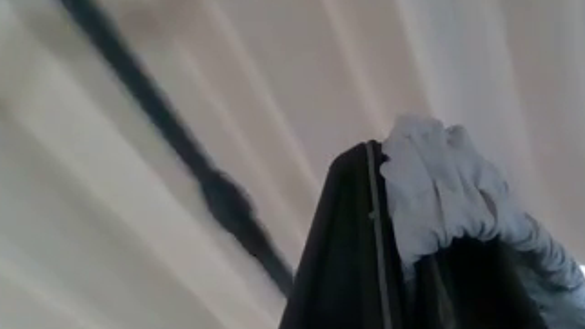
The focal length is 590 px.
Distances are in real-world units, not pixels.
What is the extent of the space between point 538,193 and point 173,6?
566 millimetres

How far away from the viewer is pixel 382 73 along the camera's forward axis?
0.648m

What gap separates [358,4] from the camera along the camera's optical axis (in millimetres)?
590

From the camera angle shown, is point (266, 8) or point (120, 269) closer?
point (266, 8)

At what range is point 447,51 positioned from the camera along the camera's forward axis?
0.650 metres

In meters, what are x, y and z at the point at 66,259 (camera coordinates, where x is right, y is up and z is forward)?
(-0.298, -0.126, 0.809)

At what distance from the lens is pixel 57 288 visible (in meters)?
0.845

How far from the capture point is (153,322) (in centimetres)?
92.7

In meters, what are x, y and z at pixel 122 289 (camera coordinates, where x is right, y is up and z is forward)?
(-0.242, -0.181, 0.866)

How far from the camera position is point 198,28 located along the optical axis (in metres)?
0.586

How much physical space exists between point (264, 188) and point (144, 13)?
26.2 centimetres

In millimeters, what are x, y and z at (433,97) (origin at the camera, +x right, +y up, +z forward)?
(165, 79, 684)

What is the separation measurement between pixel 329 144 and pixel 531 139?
0.884 feet

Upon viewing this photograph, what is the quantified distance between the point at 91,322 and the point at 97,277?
0.109m

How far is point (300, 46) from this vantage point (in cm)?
61.5

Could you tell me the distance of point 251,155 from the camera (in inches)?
27.67

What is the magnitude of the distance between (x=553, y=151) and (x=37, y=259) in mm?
699

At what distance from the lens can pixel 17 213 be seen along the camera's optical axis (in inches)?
29.21

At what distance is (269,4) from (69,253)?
1.461 feet

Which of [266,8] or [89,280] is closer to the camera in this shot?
[266,8]
